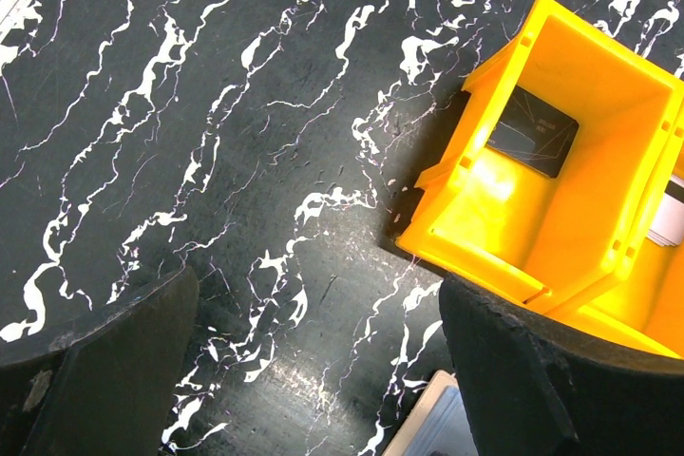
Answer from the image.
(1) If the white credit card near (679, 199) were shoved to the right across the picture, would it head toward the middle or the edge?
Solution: The edge.
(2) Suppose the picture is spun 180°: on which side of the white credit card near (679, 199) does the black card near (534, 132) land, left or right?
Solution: Right.
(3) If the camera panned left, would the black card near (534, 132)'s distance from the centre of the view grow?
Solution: Yes.
